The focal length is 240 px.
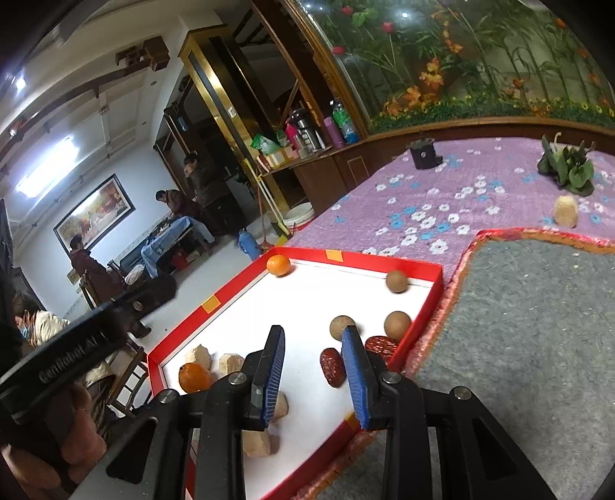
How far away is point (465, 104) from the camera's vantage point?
2.714ft

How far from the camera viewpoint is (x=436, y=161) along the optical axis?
0.439m

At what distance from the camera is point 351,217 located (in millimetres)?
408

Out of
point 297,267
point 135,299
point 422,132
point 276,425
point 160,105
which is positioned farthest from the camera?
point 160,105

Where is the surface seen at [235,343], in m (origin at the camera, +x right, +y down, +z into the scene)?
(-0.085, 0.081, 0.257)

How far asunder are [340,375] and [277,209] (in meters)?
2.251

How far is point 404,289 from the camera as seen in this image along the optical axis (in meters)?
0.212

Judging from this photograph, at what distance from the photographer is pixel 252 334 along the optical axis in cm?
25.8

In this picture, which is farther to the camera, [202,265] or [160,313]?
[202,265]

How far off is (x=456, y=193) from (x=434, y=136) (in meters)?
1.053

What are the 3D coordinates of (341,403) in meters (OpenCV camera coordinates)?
(0.023, 0.093, 0.150)

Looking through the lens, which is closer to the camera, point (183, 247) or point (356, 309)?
point (356, 309)

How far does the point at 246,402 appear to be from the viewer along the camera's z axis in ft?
0.224

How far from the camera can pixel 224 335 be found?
10.91 inches

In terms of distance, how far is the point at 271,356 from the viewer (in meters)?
0.092

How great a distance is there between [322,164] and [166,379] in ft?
5.181

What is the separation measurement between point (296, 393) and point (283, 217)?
88.19 inches

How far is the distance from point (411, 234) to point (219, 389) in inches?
11.42

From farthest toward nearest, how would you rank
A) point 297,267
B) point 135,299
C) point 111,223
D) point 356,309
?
point 111,223
point 297,267
point 356,309
point 135,299

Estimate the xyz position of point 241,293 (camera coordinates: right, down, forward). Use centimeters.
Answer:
(-10.1, 3.0, 34.2)

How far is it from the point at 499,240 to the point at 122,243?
5.257m

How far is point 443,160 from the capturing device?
453 millimetres

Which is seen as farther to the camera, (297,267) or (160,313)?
(160,313)
